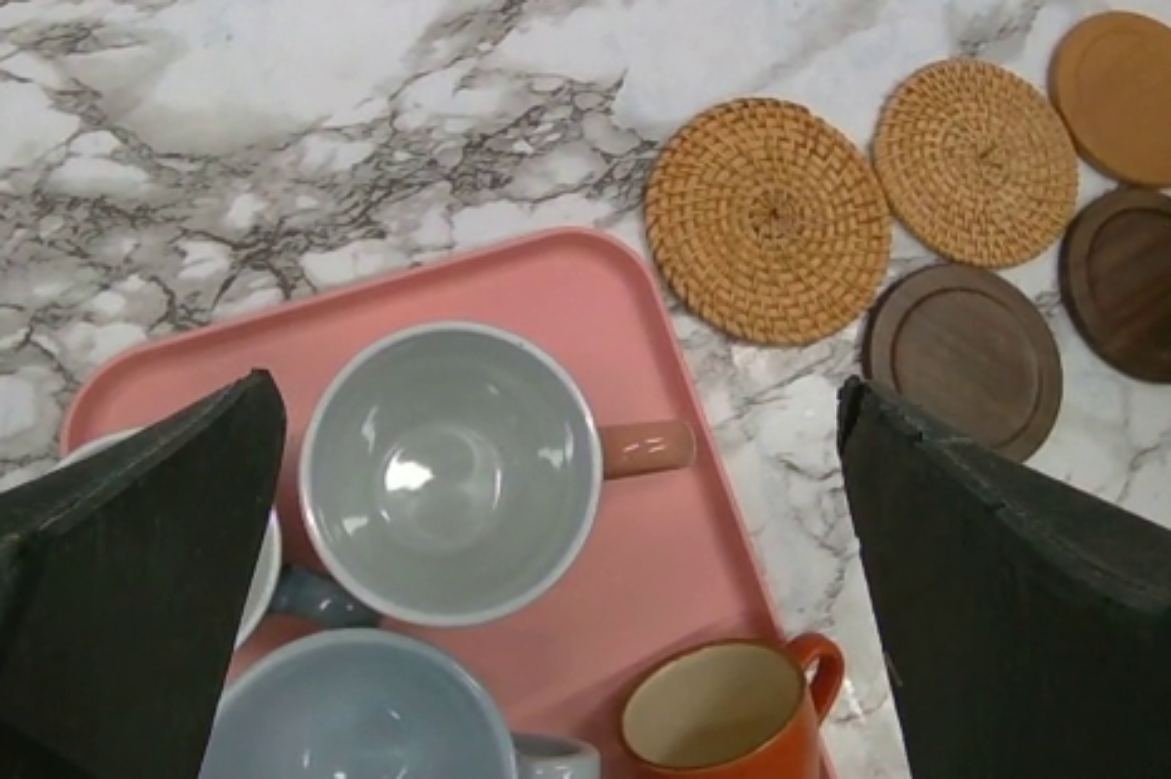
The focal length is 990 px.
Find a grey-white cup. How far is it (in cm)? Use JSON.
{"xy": [360, 752], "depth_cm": 29.5}
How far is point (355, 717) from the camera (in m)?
0.288
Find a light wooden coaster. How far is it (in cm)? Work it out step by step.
Position in the image: (762, 204)
Edges: (669, 143), (869, 303)
Apparent size = √((869 - 669)² + (303 - 143)²) = 256 px
Real size ≈ 10.7 cm
Distance = focal length × real size / apparent size = 990 × 10.7 / 256 = 41.4 cm
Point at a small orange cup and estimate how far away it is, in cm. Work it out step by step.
Position in the image: (719, 722)
Edges: (626, 752), (817, 752)
Apparent size = 817 - 626 = 191 px
Real size ≈ 6.1 cm
Distance = focal length × real size / apparent size = 990 × 6.1 / 191 = 31.6 cm
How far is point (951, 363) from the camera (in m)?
0.409
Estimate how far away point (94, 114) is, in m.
0.376
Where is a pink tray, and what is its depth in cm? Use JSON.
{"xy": [662, 581], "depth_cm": 36.7}
